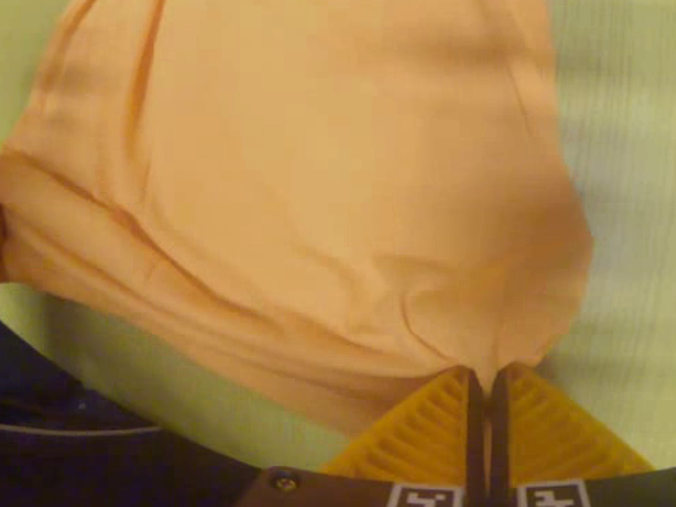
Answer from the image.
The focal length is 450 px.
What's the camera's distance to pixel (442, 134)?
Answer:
From where the picture was taken, pixel (442, 134) is about 14.9 centimeters away.
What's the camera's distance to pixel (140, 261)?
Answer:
From where the picture was taken, pixel (140, 261) is about 20.3 centimeters away.
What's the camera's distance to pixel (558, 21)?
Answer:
From where the picture was taken, pixel (558, 21) is about 13.5 centimeters away.
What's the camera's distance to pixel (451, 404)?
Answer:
From where the picture was taken, pixel (451, 404) is about 12.3 centimeters away.
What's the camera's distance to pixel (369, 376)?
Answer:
From where the picture was taken, pixel (369, 376) is about 17.1 centimeters away.
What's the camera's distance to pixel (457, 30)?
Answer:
From where the picture was taken, pixel (457, 30) is about 14.5 centimeters away.
